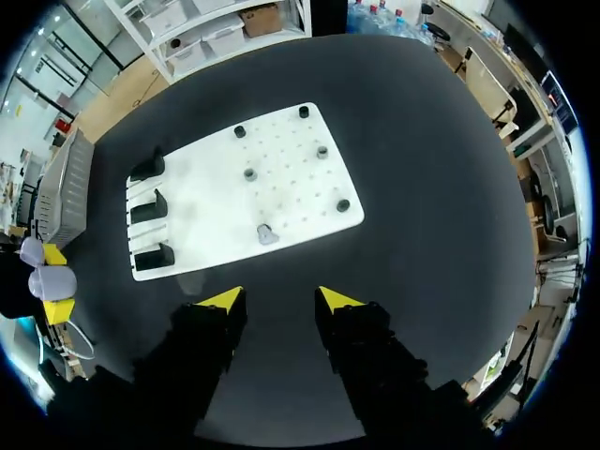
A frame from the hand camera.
How far away from the viewer does the small grey earbud at x=267, y=235 sit? (in cm)
=> 18.9 centimeters
camera to the black stands at x=155, y=256 distance pls
(in cm)
=> 18.3 centimeters
Is the spot at pixel x=167, y=76 or is the spot at pixel x=254, y=236 the farther one from the camera?
=> the spot at pixel x=167, y=76
How far back from the lens is the spot at pixel x=249, y=207? (in cm)
=> 20.2 centimeters
Measure the spot at pixel x=167, y=76 to the small grey earbud at x=267, y=235, straight line. (in cm)
=> 166.1 centimeters
